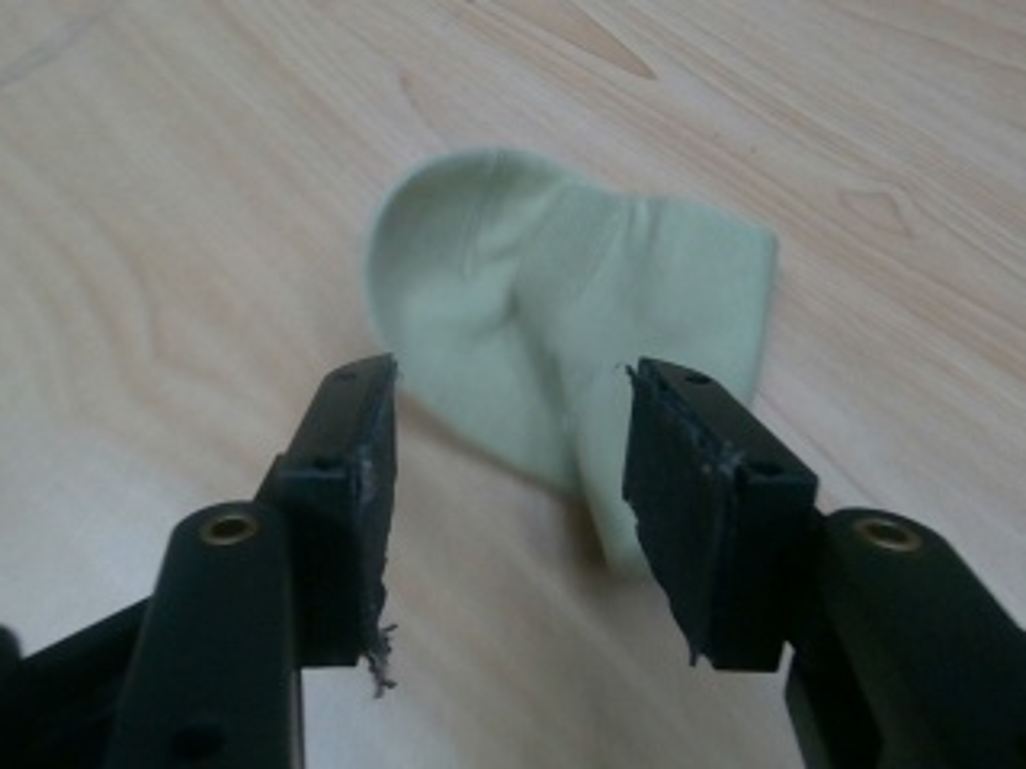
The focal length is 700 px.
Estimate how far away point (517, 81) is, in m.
0.211
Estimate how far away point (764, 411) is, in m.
0.169
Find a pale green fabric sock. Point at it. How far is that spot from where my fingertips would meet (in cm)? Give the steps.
Where the fingertips would meet: at (499, 424), depth ≈ 11.2 cm
Pale green fabric sock: at (546, 280), depth ≈ 16.9 cm
Ahead = object depth − fingertip depth = 16.9 − 11.2 = 5.7 cm
Right of the fingertips ≈ 1.6 cm
Down from the fingertips ≈ -3.2 cm
Straight-line distance = √(ahead² + right² + down²) = √(5.7² + 1.6² + (-3.2)²) = 6.7 cm
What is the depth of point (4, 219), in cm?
20.5
